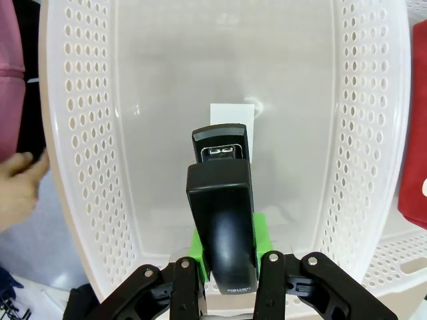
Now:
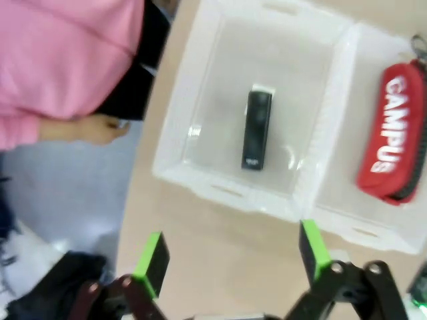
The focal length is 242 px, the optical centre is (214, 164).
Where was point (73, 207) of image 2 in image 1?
[54, 243]
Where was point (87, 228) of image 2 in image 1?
[77, 258]
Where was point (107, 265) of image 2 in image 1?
hidden
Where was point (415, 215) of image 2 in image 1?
out of view
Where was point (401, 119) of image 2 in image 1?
out of view
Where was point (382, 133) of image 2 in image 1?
out of view
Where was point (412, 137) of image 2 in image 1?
out of view
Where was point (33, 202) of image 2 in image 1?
[16, 253]
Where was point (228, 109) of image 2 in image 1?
[180, 165]
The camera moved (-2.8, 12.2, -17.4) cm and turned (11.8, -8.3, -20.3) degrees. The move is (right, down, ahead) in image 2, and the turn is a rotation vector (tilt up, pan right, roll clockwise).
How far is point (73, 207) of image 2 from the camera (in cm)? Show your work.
Same point in image 1: (54, 243)
Lens distortion: too large to triangulate
Depth ≈ 159.8 cm
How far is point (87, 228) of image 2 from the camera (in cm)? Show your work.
Same point in image 1: (77, 258)
Lens distortion: too large to triangulate
Depth ≈ 158.1 cm
